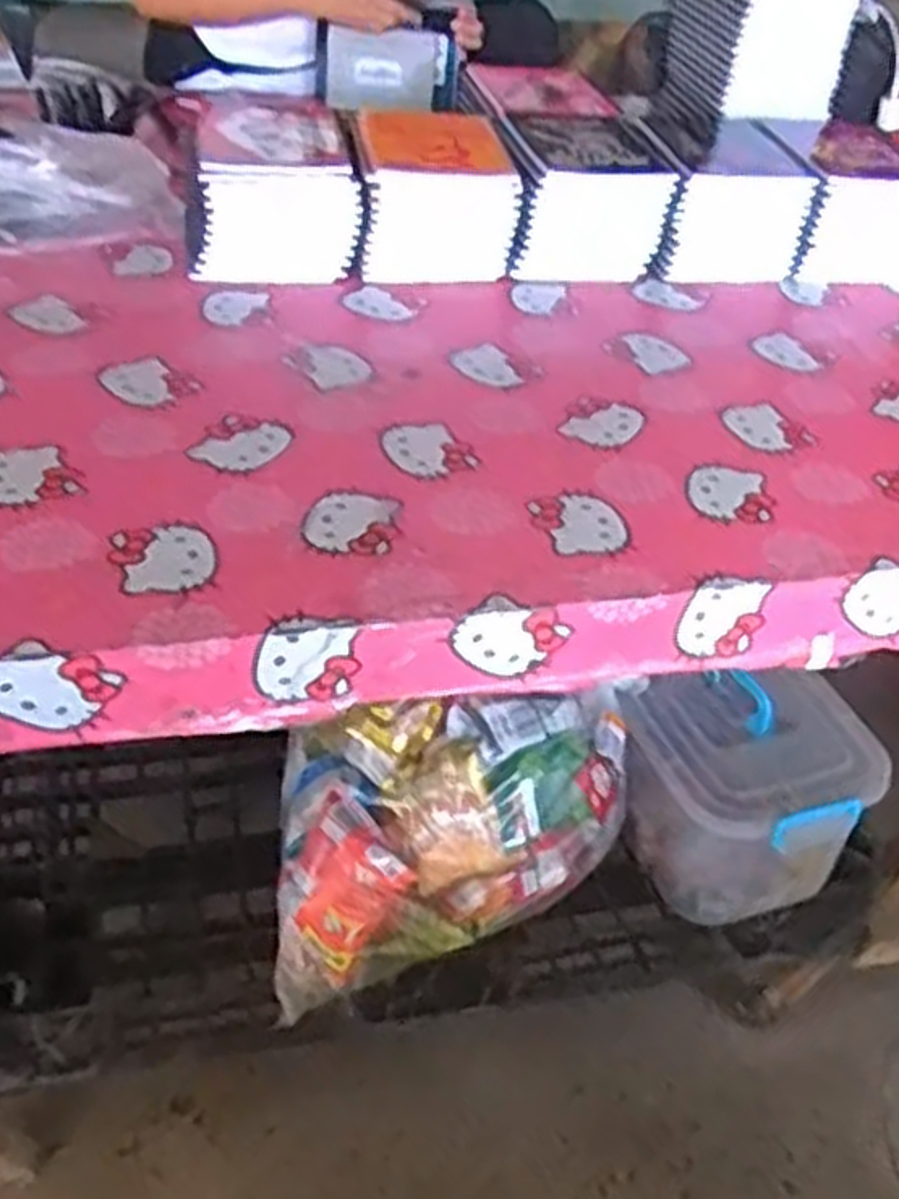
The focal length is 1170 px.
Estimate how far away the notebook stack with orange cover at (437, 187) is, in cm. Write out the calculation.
Edge pixels: (433, 112), (433, 284)
Physical size ≈ 19.2 cm
Size in pixels = 284 − 112 = 172 px
Depth = focal length × physical size / size in pixels = 1170 × 19.2 / 172 = 130.6 cm
